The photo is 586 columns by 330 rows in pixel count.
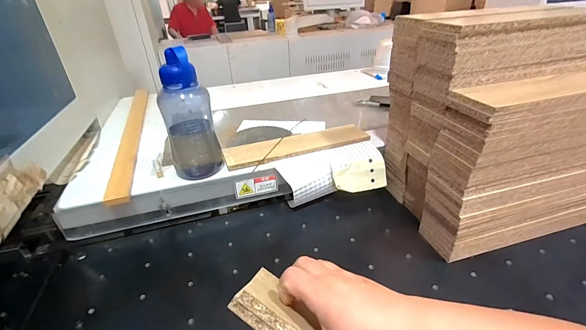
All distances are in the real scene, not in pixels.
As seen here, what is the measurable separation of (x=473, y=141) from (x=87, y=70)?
996mm

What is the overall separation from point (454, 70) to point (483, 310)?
37.3cm

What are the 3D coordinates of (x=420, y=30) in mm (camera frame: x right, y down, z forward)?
(228, -242, 530)

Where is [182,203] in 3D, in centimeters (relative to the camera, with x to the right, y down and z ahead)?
(-24.4, 8.4, 65.0)

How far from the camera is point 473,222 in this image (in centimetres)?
52.7

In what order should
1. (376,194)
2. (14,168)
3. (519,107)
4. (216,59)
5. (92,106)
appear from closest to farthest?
(519,107)
(14,168)
(376,194)
(92,106)
(216,59)

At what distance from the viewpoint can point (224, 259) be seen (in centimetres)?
58.8

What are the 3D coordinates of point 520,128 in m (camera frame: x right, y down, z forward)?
(0.347, -0.055, 0.451)

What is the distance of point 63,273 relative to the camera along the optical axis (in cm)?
57.3

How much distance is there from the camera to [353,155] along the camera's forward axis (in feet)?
2.343

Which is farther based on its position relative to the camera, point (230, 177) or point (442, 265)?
point (230, 177)

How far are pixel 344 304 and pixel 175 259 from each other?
17.69 inches

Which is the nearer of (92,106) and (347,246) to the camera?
(347,246)

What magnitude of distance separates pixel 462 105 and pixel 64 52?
2.947 feet

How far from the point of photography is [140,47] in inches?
64.50

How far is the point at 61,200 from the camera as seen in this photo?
23.49 inches

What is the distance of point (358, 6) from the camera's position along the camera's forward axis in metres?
2.559

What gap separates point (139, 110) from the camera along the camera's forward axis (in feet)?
3.140

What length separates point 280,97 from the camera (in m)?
1.076

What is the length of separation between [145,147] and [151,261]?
12.33 inches

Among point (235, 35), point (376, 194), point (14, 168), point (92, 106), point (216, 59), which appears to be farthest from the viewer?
point (235, 35)

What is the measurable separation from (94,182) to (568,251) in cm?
98.5

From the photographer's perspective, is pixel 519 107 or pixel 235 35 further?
pixel 235 35
